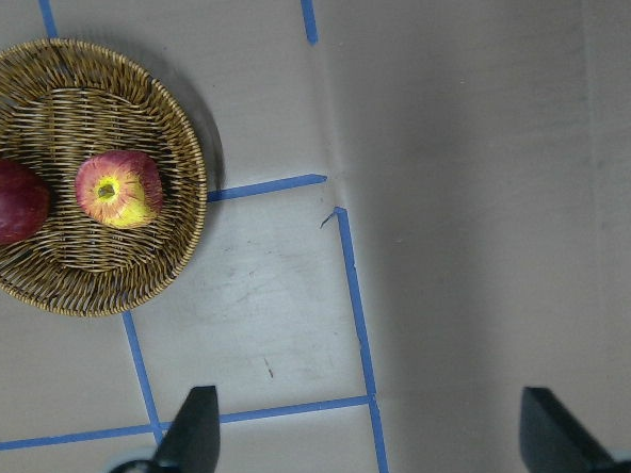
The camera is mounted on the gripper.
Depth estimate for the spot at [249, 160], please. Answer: Looks like 47.6cm.
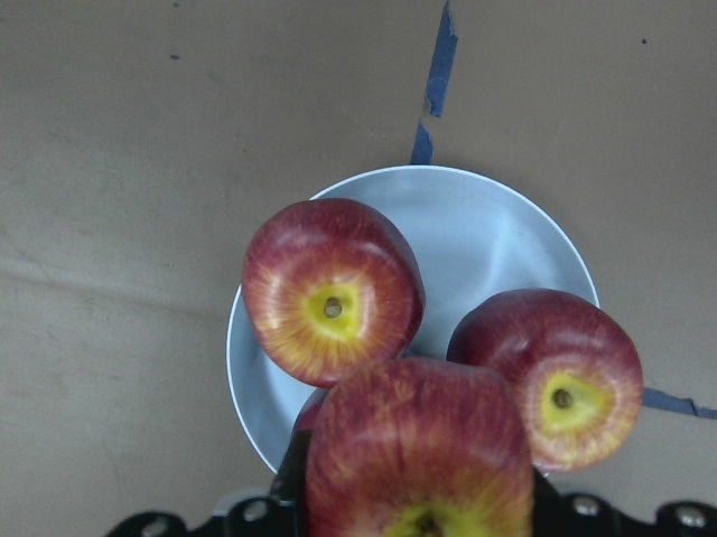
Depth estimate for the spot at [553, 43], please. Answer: Looks like 24.8cm.
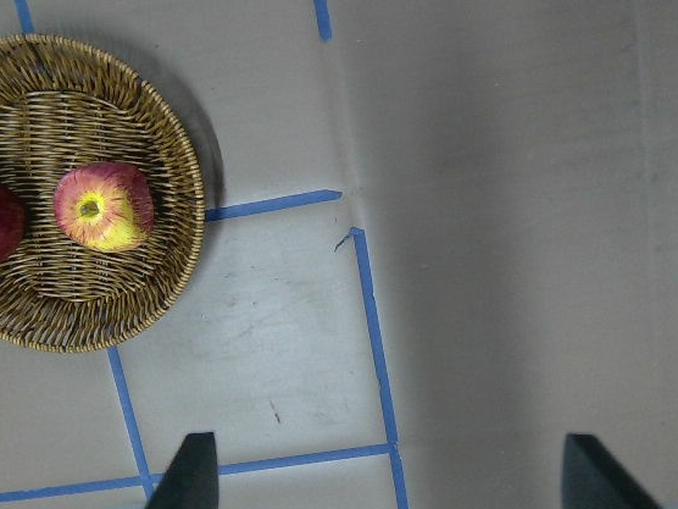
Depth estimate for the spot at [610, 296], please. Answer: Looks like 48.1cm.
